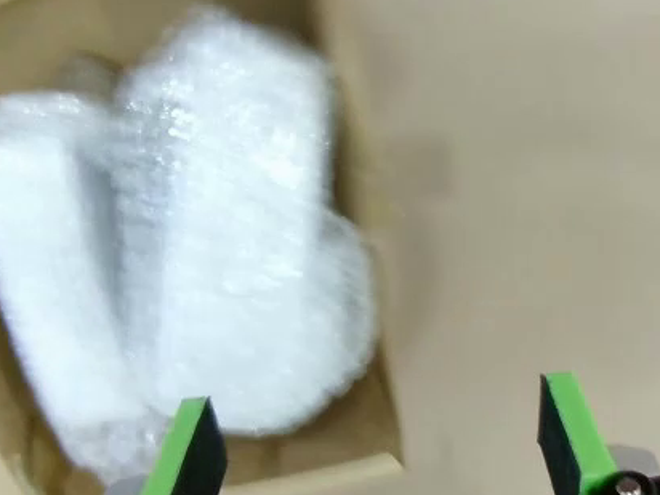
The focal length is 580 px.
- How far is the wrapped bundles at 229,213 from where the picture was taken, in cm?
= 19.4
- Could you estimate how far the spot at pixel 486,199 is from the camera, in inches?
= 11.6
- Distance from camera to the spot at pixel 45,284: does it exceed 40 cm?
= no
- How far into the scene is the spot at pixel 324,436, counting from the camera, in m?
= 0.263
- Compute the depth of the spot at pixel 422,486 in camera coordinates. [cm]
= 36.4
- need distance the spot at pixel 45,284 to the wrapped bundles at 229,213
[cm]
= 8.3
